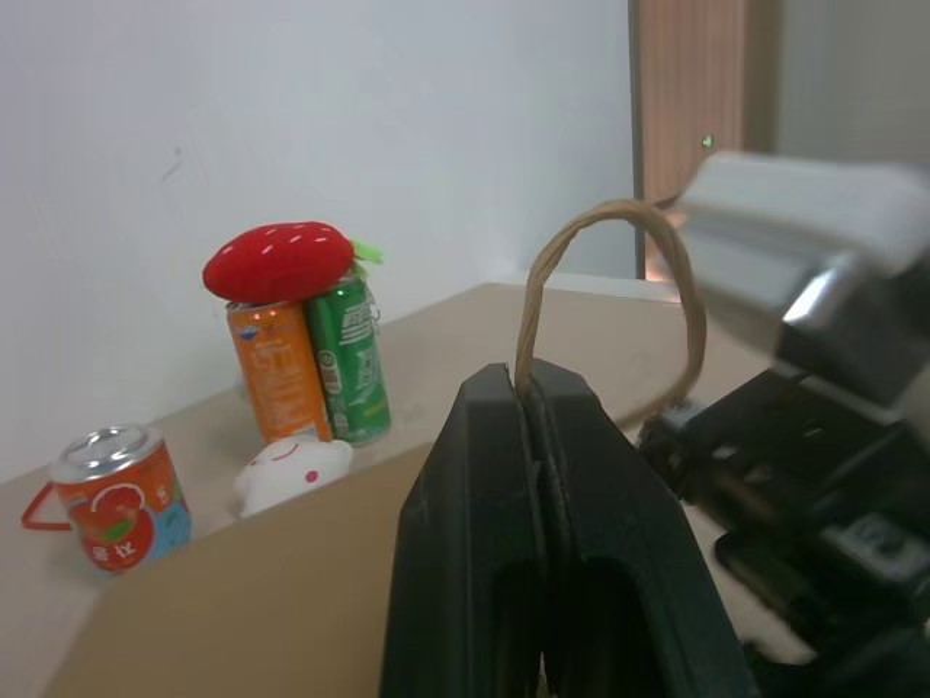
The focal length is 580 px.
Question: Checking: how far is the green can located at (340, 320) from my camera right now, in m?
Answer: 0.476

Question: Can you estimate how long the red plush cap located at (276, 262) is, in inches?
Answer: 4.4

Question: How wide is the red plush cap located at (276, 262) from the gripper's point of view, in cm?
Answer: 6.0

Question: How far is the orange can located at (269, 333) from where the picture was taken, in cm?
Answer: 44.5

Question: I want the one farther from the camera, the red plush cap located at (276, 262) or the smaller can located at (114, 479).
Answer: red plush cap

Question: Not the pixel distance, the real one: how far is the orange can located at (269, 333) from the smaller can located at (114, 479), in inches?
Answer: 5.8

